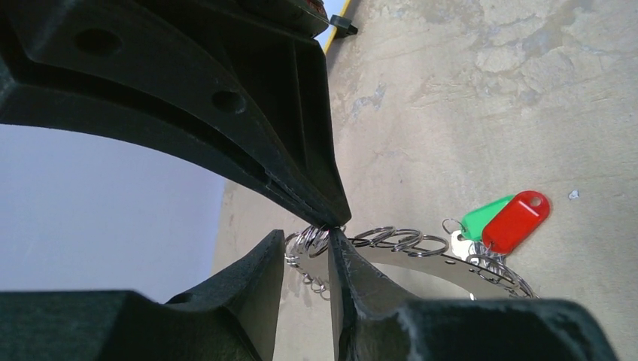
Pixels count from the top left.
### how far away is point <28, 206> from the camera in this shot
0.522 m

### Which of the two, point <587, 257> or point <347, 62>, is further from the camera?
point <347, 62>

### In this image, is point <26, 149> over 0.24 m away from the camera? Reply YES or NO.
YES

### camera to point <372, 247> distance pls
0.157 m

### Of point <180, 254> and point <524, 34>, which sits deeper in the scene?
point <180, 254>

